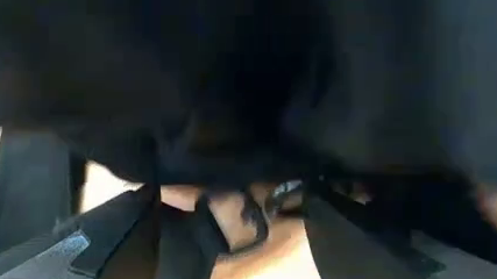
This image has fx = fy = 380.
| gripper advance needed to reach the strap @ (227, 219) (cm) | 1.7 |
